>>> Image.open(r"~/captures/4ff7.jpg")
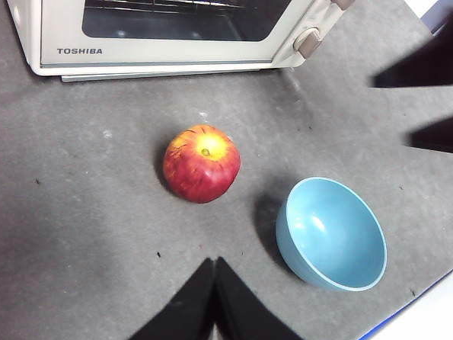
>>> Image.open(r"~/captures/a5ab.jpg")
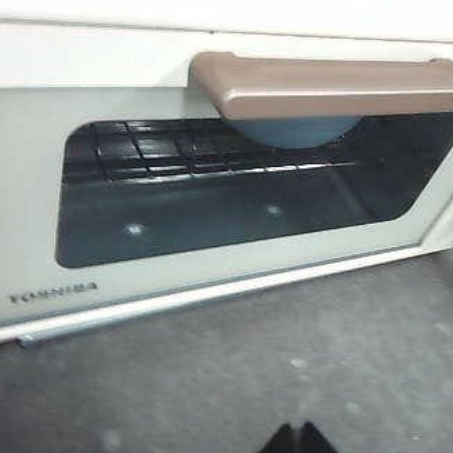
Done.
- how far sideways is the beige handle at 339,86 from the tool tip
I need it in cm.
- Right: 1.5 centimeters
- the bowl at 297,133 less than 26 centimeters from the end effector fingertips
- Yes
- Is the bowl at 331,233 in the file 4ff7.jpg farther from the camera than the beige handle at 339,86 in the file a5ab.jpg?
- Yes
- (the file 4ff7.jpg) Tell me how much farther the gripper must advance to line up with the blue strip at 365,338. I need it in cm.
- 18.5 centimeters
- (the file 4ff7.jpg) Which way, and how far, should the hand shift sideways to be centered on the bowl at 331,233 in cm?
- Right: 13.5 centimeters
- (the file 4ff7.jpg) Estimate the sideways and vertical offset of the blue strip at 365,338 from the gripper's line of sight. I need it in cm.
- Right: 16.0 centimeters, down: 21.4 centimeters
